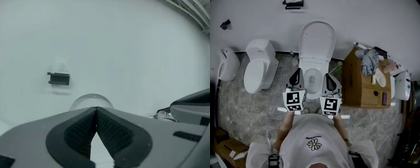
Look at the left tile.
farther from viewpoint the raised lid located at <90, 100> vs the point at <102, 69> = the point at <102, 69>
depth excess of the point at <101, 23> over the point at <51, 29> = 13.3 cm
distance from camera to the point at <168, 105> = 105.1 cm
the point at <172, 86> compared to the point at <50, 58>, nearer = the point at <50, 58>
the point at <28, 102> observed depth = 62.5 cm
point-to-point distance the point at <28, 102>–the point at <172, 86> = 168.2 cm
